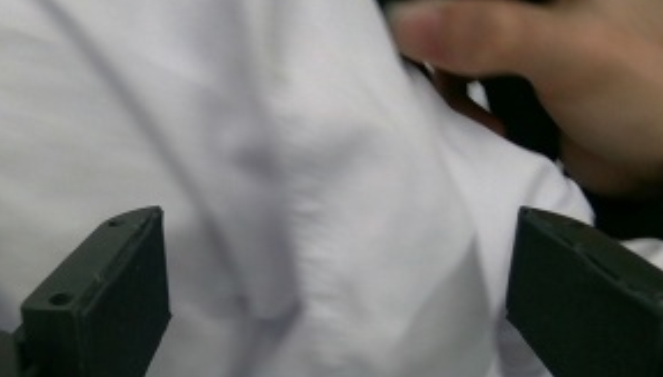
distant one of point 539,320, point 465,47: Point 465,47
point 437,21 distance from viewpoint: 140 mm
point 479,52 camera range: 141 mm
point 539,234 z distance from camera: 96 mm
point 562,255 distance to camera: 90 mm
sensor-to-point 567,343 distance: 87 mm
